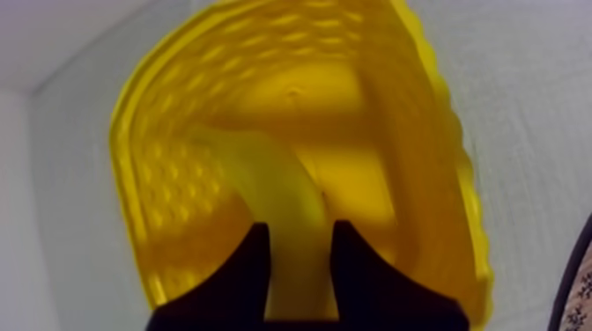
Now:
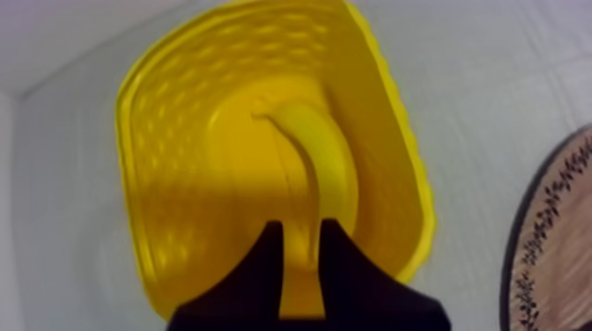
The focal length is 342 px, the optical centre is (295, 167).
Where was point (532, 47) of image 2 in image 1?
out of view
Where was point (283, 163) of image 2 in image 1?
[319, 170]
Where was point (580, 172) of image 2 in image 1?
out of view
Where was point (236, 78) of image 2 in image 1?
[257, 73]
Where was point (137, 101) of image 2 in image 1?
[138, 123]
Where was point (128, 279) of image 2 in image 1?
hidden
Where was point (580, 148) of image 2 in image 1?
out of view
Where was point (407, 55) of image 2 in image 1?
[464, 31]
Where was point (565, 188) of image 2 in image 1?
out of view
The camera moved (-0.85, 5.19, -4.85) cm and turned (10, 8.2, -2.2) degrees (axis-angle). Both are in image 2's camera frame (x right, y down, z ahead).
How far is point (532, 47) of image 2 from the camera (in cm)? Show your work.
Match in image 1: out of view, so can't triangulate
Estimated depth ≈ 28.8 cm
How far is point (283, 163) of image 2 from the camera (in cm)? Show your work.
Match in image 1: (319, 170)
Lens distortion: small
Without the rotation = (319, 170) rotated by (-10, -8.2, 2.2) degrees = (269, 230)
Shift in y = 230 - 163 = 67 px
Pixels from centre = 230 - 167 = 63 px
Depth = (focal length × move down - pixels from centre × move ahead) / shift = (342 × 5.19 - 63 × (-4.85)) / 67 = (1774.98 - (-305.55)) / 67 = 2080.53 / 67 = 31.1 cm
